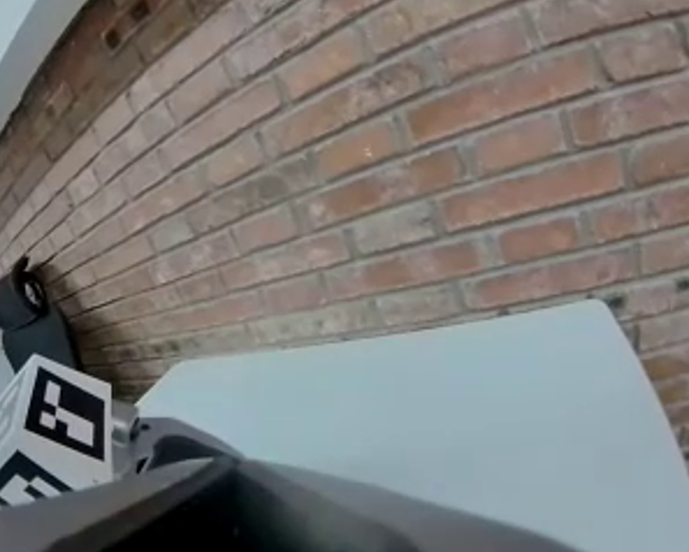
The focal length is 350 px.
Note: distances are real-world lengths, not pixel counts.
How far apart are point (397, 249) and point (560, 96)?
269 millimetres

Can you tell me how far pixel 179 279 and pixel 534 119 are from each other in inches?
23.83

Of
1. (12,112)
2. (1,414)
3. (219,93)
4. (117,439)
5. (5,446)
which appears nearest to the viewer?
(5,446)

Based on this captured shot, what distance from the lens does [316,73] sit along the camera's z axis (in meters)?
0.409

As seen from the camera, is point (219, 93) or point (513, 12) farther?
point (219, 93)

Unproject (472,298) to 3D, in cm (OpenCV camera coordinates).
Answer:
(17.6, 2.9, 48.9)

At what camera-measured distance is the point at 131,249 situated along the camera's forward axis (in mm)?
611

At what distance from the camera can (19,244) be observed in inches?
28.19

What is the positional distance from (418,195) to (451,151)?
67 millimetres

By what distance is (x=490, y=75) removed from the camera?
37.0 centimetres

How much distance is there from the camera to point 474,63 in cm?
36.8

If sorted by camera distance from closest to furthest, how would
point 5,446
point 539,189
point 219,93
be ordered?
point 5,446
point 539,189
point 219,93

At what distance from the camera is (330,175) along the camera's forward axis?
0.464 meters

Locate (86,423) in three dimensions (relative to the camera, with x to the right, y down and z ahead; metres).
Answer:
(-0.144, 0.086, 0.155)

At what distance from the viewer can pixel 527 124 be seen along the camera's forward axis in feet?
1.255

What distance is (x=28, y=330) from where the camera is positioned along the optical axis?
679 millimetres

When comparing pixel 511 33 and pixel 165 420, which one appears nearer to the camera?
pixel 165 420

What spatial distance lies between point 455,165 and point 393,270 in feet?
0.530

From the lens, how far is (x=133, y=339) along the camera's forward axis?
0.736 m

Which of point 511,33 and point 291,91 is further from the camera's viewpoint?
point 291,91

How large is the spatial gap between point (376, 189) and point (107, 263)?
0.589m

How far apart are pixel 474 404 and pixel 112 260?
71.0 centimetres

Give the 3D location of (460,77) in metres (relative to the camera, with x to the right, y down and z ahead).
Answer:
(0.139, -0.222, 0.378)
